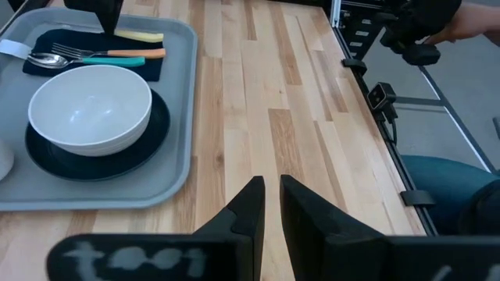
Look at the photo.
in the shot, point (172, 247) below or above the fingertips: below
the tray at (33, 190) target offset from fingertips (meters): left: 0.308, then down: 0.122, then forward: 0.201
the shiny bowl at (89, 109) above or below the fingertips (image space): above
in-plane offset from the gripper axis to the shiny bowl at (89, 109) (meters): left: 0.264, then down: 0.029
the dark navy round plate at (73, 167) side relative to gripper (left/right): left
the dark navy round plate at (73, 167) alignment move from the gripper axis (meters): left: 0.257, then down: 0.094
